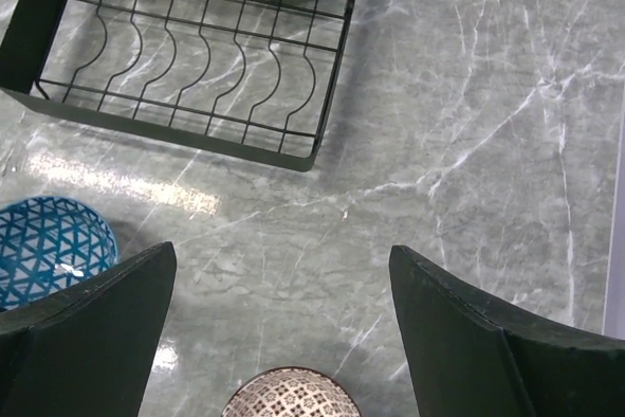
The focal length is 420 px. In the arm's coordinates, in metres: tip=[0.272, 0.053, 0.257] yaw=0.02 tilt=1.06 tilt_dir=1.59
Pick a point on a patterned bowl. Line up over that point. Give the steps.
Patterned bowl: pixel (290, 413)
Where the gripper would land: (293, 268)
Gap right in the image ≈ -0.002 m
Gap up in the image ≈ -0.114 m
Image right, in the arm's axes = (cos(yaw), sin(yaw)) = (cos(0.02), sin(0.02)) = (1.000, 0.020)
Image up, in the arm's axes = (-sin(yaw), cos(yaw)) = (-0.020, 1.000)
Move = gap right · image right + gap up · image up = -0.002 · (1.000, 0.020) + (-0.114) · (-0.020, 1.000) = (0.000, -0.114) m
Goal = tip + move = (0.272, 0.053) + (0.000, -0.114) = (0.272, -0.061) m
Distance to move = √(0.000² + (-0.114)²) = 0.114 m
Lined up to begin with (within 0.02 m)? 0.114 ≥ 0.02, so no
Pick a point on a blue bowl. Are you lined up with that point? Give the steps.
Blue bowl: pixel (40, 246)
Where the gripper would land: (293, 268)
Gap right in the image ≈ -0.226 m
Gap up in the image ≈ 0.020 m
Image right, in the arm's axes = (cos(yaw), sin(yaw)) = (cos(0.02), sin(0.02)) = (1.000, 0.020)
Image up, in the arm's axes = (-sin(yaw), cos(yaw)) = (-0.020, 1.000)
Move = gap right · image right + gap up · image up = -0.226 · (1.000, 0.020) + 0.020 · (-0.020, 1.000) = (-0.226, 0.015) m
Goal = tip + move = (0.272, 0.053) + (-0.226, 0.015) = (0.046, 0.068) m
Distance to move = √((-0.226)² + 0.015²) = 0.226 m
Lined up (within 0.02 m)? 0.226 ≥ 0.02, so no
